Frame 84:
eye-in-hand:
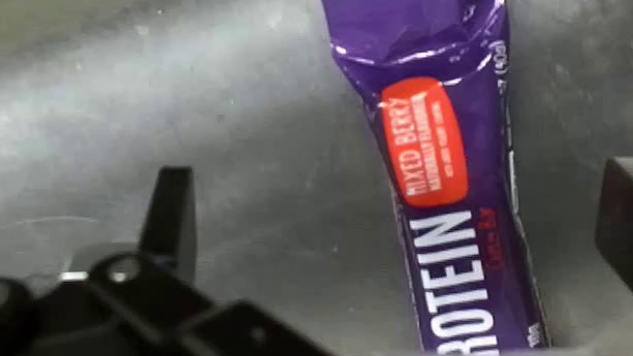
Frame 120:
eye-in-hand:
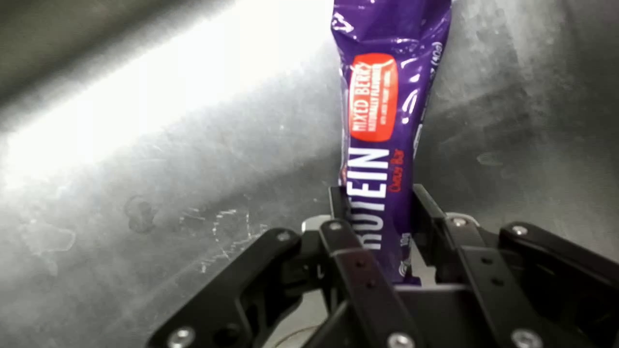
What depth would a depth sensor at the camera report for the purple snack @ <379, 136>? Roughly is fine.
142 millimeters
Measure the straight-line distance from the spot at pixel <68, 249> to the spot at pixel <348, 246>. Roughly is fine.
198 millimeters
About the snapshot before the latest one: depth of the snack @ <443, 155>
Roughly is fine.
209 millimeters
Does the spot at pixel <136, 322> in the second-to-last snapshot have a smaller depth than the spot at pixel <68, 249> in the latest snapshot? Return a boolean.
true
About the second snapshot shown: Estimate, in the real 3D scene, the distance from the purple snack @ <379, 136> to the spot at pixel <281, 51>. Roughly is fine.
71 millimeters
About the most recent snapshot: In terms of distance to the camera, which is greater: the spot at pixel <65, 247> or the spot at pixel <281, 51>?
the spot at pixel <65, 247>
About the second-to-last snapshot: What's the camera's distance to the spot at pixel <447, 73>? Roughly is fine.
204 millimeters
